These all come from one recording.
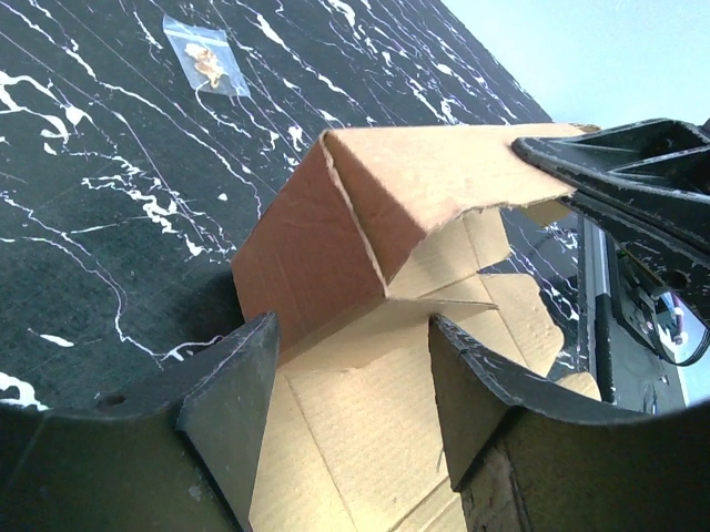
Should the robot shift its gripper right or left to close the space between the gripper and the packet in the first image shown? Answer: left
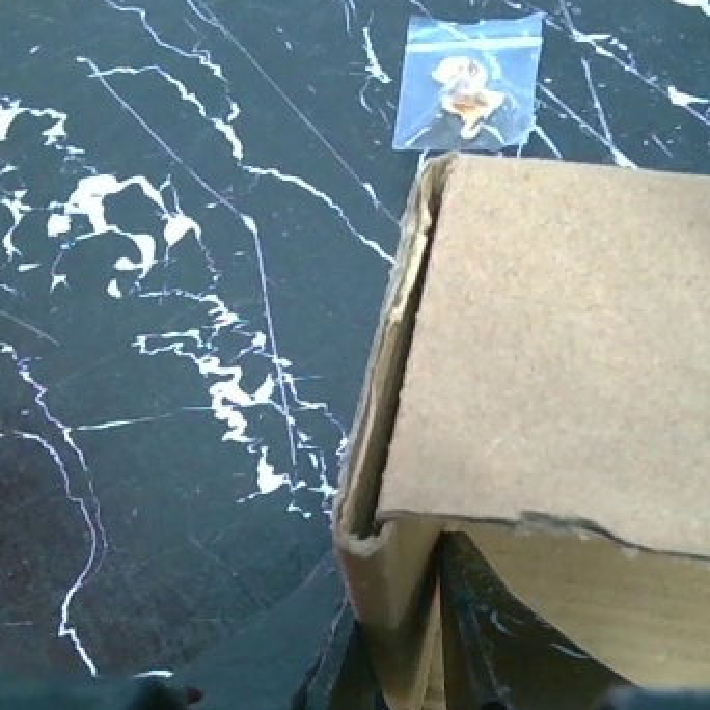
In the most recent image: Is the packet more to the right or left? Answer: right
